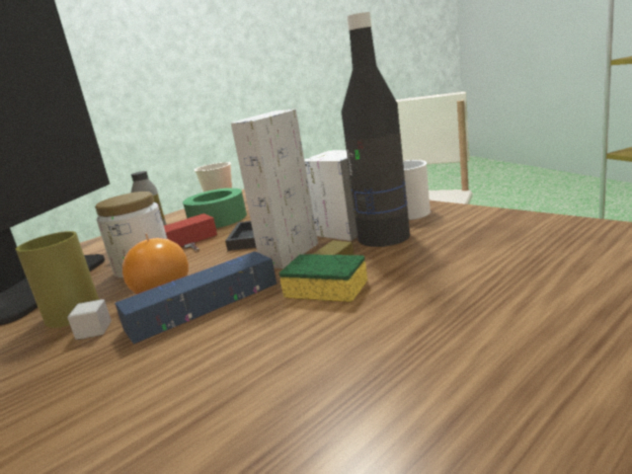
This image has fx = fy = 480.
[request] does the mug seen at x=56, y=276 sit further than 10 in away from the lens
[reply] Yep.
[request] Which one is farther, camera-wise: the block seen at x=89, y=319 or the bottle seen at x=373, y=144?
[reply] The bottle.
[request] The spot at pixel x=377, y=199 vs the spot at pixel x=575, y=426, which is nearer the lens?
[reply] The spot at pixel x=575, y=426.
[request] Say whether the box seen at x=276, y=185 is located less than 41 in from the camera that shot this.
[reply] Yep.
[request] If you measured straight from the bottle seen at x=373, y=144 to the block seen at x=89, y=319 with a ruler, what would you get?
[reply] 15.7 in.
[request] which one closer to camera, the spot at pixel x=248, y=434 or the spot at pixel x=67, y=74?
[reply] The spot at pixel x=248, y=434.
